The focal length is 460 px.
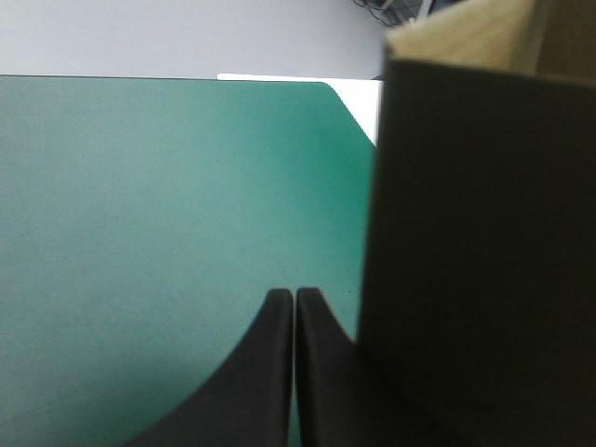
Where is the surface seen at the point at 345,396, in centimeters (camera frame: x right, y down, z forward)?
(0.8, 3.0, 7.1)

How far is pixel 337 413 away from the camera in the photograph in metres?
0.07

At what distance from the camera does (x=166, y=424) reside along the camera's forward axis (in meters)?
0.06

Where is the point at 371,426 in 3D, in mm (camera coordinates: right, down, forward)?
(10, 30, 63)

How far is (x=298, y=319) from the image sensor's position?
0.10 meters

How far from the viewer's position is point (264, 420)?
6.4 cm

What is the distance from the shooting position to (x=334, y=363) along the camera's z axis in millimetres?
81

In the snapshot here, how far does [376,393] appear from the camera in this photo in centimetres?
7.2

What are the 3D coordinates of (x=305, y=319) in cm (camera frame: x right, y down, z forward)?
(0.2, 2.6, 9.8)

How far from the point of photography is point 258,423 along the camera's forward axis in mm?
63

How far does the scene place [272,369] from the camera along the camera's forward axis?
79mm

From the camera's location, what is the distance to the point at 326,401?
0.07 m
